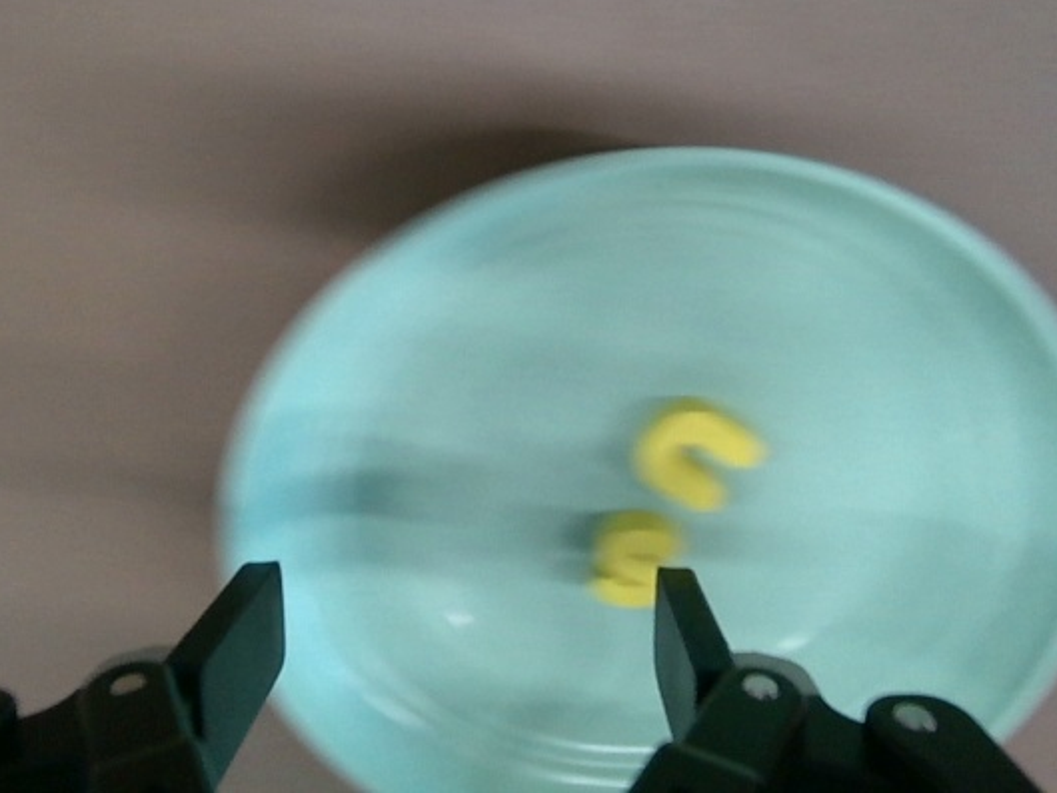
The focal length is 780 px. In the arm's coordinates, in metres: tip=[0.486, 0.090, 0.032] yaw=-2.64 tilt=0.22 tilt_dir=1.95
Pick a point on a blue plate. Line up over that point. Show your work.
Blue plate: pixel (438, 428)
Spot straight below the gripper: (486, 506)
Offset right in the picture ≈ -0.010 m
Offset up in the picture ≈ 0.023 m
Picture right, in the arm's axes = (cos(yaw), sin(yaw)) = (cos(-2.64), sin(-2.64)) = (-0.877, -0.481)
Picture up, in the arm's axes = (-sin(yaw), cos(yaw)) = (0.481, -0.877)
Move = offset right × picture right + offset up × picture up = -0.010 × (-0.877, -0.481) + 0.023 × (0.481, -0.877) = (0.020, -0.015) m
Target = tip + move = (0.486, 0.090) + (0.020, -0.015) = (0.506, 0.075) m
Length of the move = √(0.020² + (-0.015)²) = 0.025 m
Lined up to begin with (within 0.02 m)? 0.025 ≥ 0.02, so no
